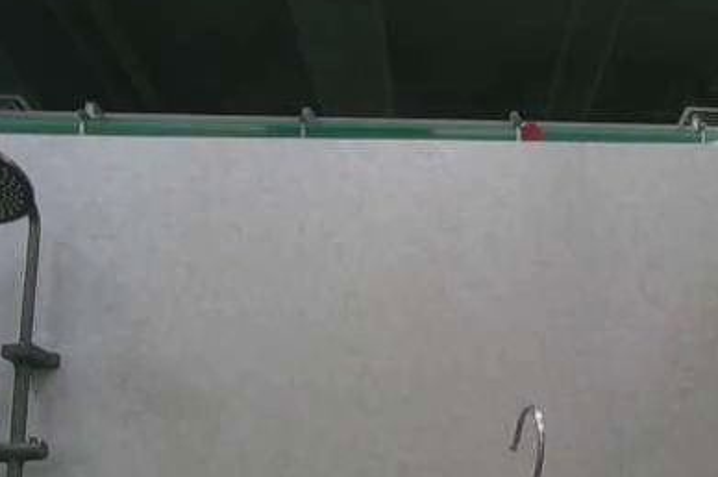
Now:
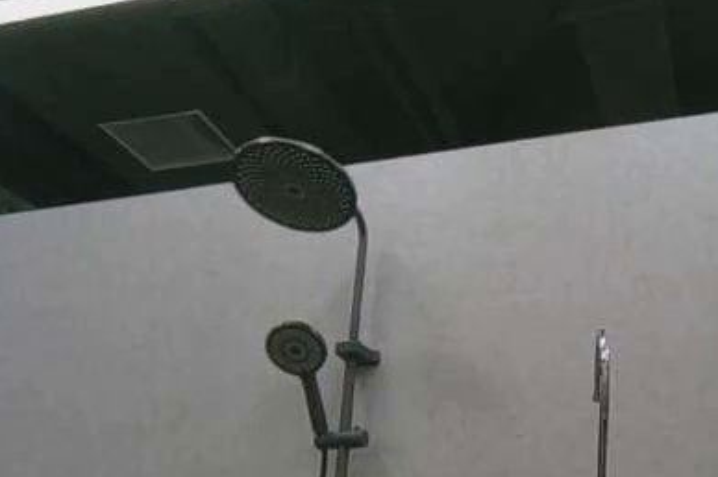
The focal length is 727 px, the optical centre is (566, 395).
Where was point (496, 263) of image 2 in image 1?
[199, 266]
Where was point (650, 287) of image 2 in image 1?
[359, 302]
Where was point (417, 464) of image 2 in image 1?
[108, 476]
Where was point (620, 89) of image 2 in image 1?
[332, 60]
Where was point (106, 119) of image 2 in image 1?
out of view
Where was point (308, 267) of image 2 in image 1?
out of view
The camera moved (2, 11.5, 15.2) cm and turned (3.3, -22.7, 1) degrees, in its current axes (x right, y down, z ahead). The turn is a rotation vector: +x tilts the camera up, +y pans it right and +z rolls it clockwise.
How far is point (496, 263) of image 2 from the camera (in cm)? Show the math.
In image 1: (199, 266)
Lens distortion: small
Without the rotation = (199, 266) rotated by (-3.3, 22.7, -1) degrees = (514, 324)
Shift in y = 324 - 263 = 61 px
Pixels from centre = 324 - 395 = -71 px
Depth = (focal length * move down - pixels from centre * move ahead) / shift = (727 * 11.5 - (-71) * 15.2) / 61 = (8360.5 - (-1079.2)) / 61 = 9439.7 / 61 = 154.7 cm
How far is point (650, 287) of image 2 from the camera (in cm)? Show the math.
In image 1: (359, 302)
Lens distortion: small
Without the rotation = (359, 302) rotated by (-3.3, 22.7, -1) degrees = (652, 348)
Shift in y = 348 - 287 = 61 px
Pixels from centre = 348 - 395 = -47 px
Depth = (focal length * move down - pixels from centre * move ahead) / shift = (727 * 11.5 - (-47) * 15.2) / 61 = (8360.5 - (-714.4)) / 61 = 9074.9 / 61 = 148.8 cm
